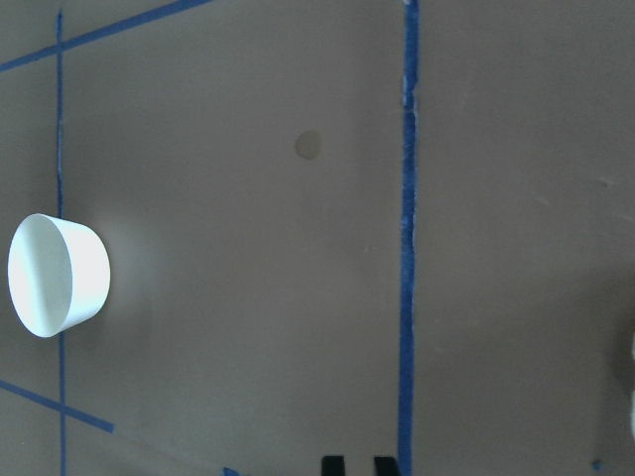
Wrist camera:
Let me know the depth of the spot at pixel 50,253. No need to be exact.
0.49 m
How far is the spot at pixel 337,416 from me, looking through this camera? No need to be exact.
0.33 m
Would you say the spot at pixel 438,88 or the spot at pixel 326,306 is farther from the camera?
the spot at pixel 326,306
